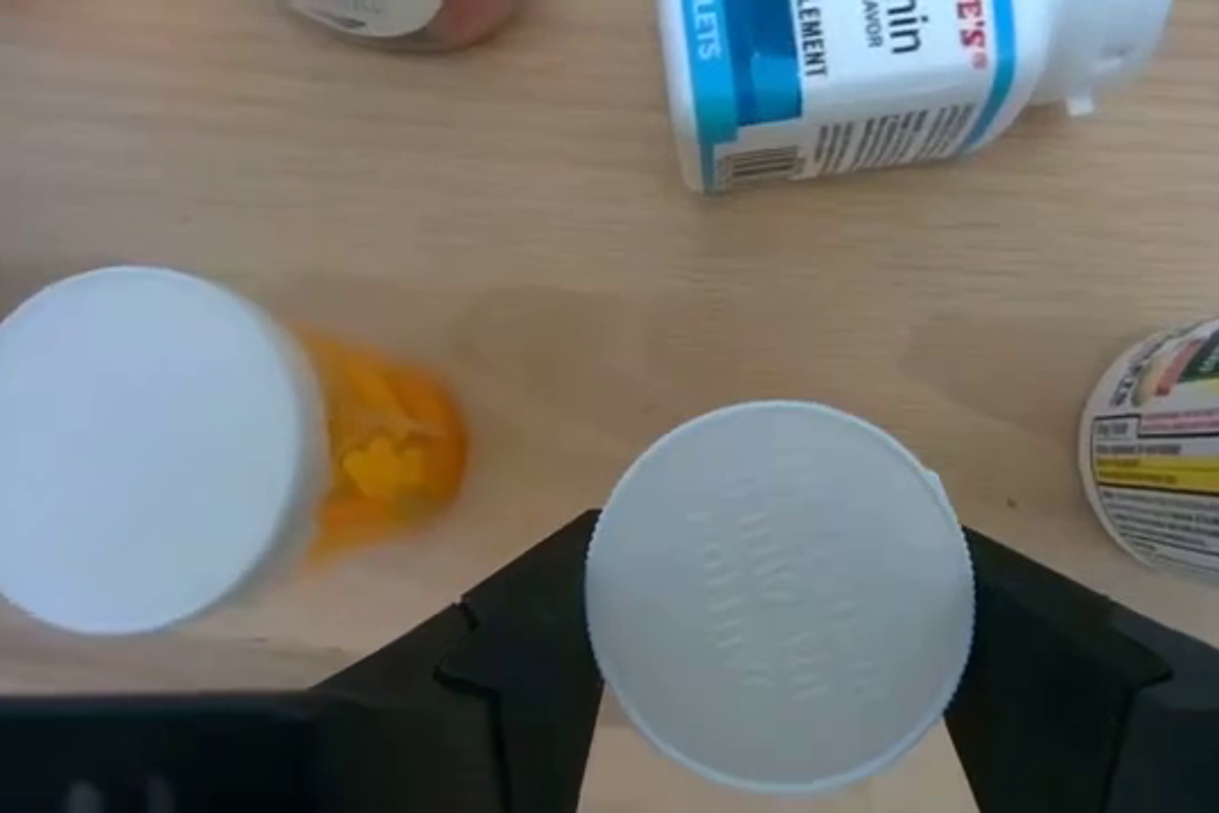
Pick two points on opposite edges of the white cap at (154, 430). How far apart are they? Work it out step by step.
Real size ~ 4.5 cm
Endpoints: (154, 269), (154, 628)
Size in the image = 628 - 269 = 359 px
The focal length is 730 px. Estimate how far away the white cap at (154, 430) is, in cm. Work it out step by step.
Distance from the camera = focal length * real size / size in the image = 730 * 4.5 / 359 = 9.2 cm
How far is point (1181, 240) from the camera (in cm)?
15.0
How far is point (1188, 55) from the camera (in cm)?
15.2
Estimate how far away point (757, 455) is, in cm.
8.6
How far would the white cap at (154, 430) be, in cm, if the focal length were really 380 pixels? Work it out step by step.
Distance from the camera = focal length * real size / size in the image = 380 * 4.5 / 359 = 4.8 cm
